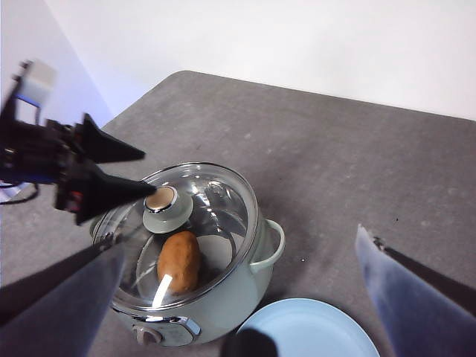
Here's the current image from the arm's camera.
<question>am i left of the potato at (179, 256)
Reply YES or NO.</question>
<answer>NO</answer>
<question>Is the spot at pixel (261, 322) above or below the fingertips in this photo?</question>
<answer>below</answer>
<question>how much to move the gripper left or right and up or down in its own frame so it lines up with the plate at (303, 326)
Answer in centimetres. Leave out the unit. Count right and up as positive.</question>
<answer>(8.2, -28.8)</answer>
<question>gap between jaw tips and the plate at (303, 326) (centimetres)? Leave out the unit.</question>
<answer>38.5</answer>
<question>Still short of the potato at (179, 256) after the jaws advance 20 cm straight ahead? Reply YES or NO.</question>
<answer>YES</answer>
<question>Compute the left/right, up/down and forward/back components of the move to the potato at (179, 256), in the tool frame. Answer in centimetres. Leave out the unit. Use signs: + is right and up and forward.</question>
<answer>(-8.9, -20.2, 28.3)</answer>
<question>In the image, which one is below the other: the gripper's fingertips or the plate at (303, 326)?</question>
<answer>the plate at (303, 326)</answer>
